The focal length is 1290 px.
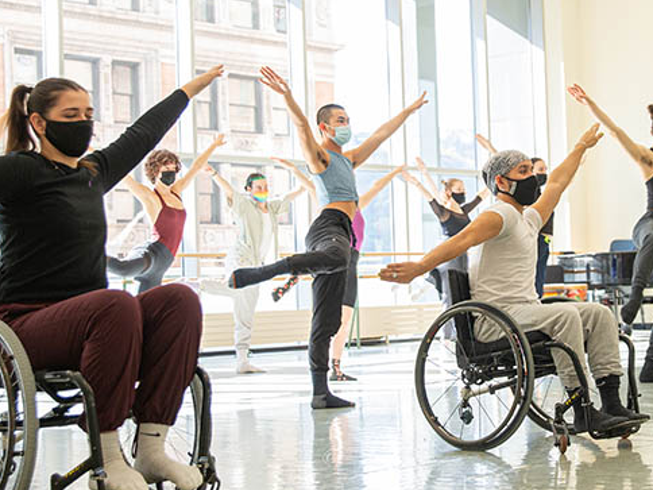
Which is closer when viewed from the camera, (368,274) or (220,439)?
(220,439)

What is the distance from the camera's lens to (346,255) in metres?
6.18

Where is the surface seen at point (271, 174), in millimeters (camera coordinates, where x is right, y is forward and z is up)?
(-512, 12605, 675)

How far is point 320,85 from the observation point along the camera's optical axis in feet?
43.1

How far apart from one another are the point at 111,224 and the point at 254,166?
1593 mm

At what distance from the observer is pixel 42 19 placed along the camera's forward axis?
36.3 feet

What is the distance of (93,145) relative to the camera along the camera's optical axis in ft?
37.5

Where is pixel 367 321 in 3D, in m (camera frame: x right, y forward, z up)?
(0.41, 12.88, -0.76)

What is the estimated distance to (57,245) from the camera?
3.30 meters

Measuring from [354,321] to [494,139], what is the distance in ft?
14.7

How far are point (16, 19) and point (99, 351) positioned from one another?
833cm

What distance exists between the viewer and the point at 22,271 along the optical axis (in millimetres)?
3304

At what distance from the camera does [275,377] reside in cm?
848

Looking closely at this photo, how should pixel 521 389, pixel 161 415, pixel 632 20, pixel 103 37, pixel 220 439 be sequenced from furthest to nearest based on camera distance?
pixel 632 20 → pixel 103 37 → pixel 220 439 → pixel 521 389 → pixel 161 415

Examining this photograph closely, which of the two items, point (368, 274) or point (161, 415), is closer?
point (161, 415)

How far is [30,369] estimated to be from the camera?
2972mm

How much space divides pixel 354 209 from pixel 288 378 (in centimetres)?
205

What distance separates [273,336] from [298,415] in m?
6.30

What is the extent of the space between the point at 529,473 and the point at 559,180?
1.34 m

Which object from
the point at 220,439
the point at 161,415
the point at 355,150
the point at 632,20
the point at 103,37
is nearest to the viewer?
the point at 161,415

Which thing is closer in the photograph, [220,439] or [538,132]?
[220,439]

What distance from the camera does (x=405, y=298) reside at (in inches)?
530

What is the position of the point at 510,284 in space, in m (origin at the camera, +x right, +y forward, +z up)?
(0.64, 4.44, -0.14)
